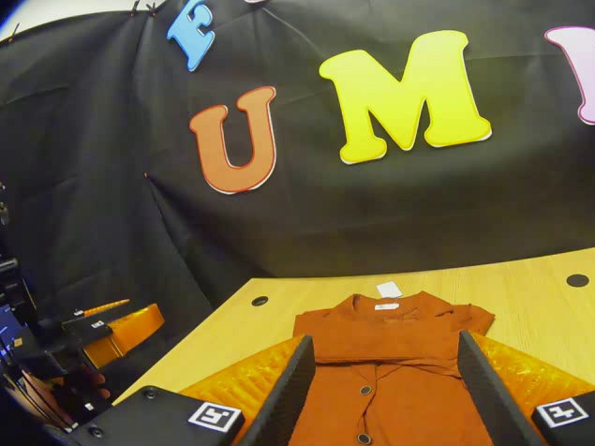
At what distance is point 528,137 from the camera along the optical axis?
50.6cm

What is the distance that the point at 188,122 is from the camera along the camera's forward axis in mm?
881

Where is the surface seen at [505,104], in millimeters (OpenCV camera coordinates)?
(449, -313, 510)

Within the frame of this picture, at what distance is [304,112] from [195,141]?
1.242 feet

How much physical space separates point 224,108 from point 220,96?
0.151 feet

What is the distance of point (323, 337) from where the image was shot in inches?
23.73

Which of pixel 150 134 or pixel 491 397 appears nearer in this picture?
pixel 491 397

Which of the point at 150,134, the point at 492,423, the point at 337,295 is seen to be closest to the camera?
the point at 492,423

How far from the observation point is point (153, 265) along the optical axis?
994 millimetres

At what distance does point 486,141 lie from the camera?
0.557m

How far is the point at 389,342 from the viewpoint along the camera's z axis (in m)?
0.514

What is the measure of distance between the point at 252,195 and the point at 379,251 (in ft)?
1.325

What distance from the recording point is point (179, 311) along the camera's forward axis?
3.455 feet

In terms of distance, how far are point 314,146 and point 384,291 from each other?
18.26 inches

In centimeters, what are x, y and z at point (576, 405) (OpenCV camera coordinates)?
(7.7, 6.7, 4.4)

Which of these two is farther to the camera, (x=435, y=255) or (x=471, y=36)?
(x=435, y=255)

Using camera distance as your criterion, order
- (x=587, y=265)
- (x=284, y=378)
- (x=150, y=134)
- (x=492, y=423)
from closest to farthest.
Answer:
(x=492, y=423) → (x=284, y=378) → (x=587, y=265) → (x=150, y=134)

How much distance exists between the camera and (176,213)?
104.7cm

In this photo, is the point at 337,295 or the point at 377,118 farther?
the point at 337,295

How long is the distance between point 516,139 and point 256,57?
29.06 inches

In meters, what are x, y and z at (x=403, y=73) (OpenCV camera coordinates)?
(0.226, -0.404, 0.599)

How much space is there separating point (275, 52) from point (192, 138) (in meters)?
0.386

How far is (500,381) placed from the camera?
0.261ft
